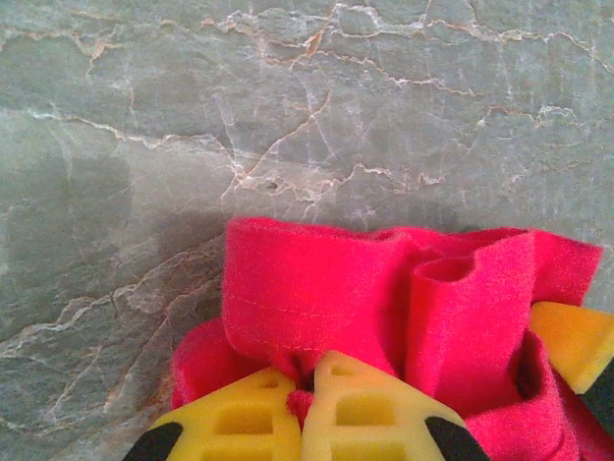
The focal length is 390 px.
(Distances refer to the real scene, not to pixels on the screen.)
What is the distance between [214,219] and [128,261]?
0.028 metres

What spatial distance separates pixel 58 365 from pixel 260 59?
0.107 metres

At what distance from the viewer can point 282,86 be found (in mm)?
128

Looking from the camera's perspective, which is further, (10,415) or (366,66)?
(366,66)

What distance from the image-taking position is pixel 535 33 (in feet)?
0.652

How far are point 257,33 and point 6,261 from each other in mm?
96

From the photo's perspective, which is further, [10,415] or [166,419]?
[10,415]

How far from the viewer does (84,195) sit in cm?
10.1

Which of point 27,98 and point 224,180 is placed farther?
point 224,180

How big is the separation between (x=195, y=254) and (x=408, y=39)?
11.8 centimetres

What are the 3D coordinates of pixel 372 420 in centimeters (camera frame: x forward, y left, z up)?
(7.2, -1.2, -3.5)

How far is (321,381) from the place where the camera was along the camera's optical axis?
0.077m

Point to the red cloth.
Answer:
(314, 289)

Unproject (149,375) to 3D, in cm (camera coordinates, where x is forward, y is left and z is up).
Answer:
(11.4, 4.7, -4.3)

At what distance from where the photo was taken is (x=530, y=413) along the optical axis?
0.382 ft

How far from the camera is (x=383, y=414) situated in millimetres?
70

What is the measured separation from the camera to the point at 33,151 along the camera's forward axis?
95 mm

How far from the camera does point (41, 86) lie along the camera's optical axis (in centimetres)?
9.4
